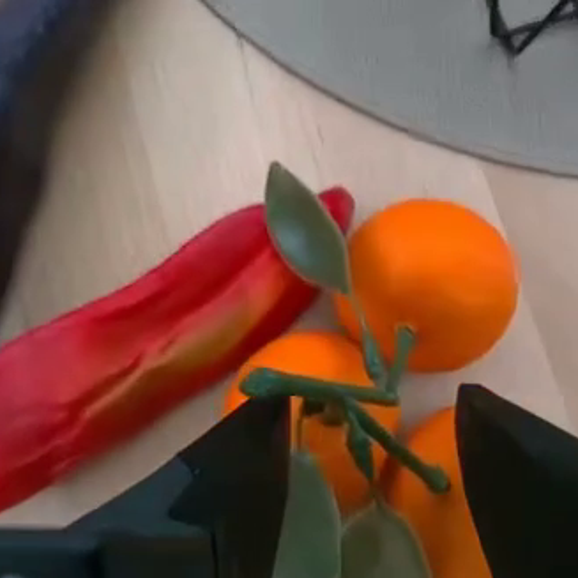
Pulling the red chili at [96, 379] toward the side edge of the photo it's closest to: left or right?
left
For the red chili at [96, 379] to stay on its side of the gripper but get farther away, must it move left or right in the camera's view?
left
